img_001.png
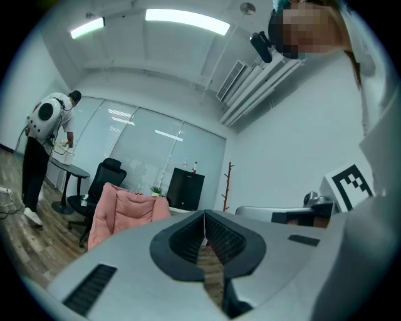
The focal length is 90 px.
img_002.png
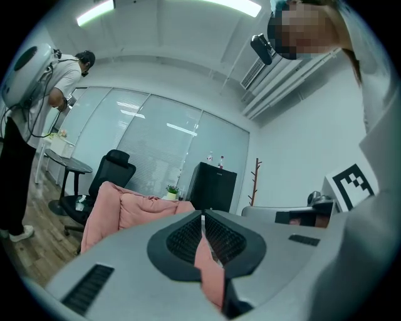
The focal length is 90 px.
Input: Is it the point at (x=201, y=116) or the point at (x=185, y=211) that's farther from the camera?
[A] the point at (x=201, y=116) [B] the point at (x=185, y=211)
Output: A
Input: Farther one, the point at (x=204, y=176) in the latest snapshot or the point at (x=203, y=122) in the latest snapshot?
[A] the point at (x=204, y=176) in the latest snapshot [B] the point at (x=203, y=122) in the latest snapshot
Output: B
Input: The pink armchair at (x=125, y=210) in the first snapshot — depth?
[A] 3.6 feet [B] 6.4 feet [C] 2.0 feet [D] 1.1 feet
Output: C
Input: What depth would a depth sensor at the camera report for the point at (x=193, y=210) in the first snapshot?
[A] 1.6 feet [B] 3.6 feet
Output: B
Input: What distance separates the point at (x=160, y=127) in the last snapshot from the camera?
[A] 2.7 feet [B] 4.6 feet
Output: B
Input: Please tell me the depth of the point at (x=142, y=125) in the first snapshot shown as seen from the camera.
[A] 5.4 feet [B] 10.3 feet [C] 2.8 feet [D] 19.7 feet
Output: A
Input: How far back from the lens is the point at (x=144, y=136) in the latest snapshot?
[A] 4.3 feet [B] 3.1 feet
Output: A
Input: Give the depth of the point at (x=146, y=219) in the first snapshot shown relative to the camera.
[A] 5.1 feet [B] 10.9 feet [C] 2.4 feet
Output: C
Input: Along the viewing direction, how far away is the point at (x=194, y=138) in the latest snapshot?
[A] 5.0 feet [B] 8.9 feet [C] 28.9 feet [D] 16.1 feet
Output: A
